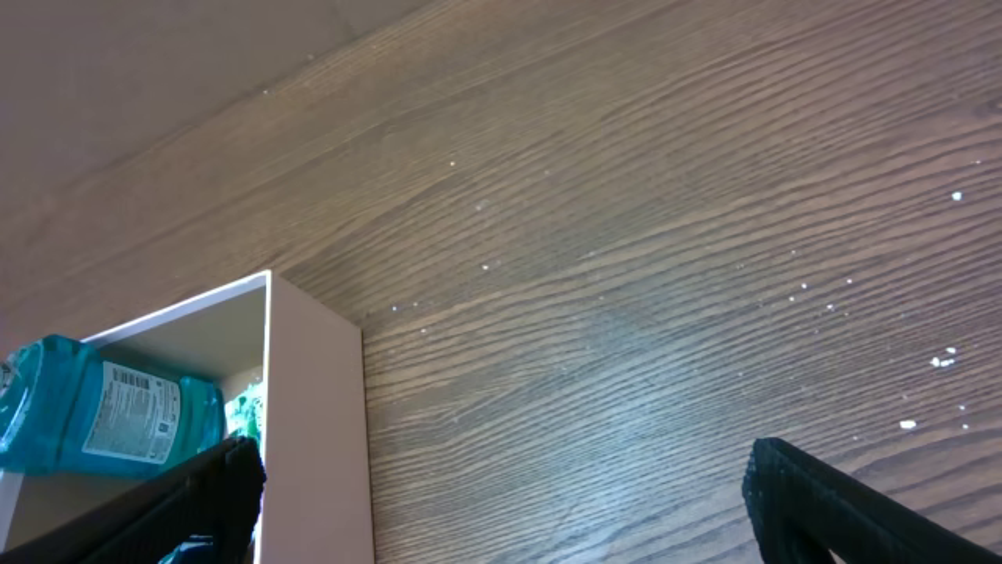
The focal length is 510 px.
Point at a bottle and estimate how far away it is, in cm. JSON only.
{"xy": [99, 417], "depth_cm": 30.3}
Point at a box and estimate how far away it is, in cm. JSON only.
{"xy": [252, 331], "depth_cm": 35.6}
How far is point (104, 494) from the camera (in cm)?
34.1
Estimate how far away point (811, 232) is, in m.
0.31
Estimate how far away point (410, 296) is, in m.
0.39
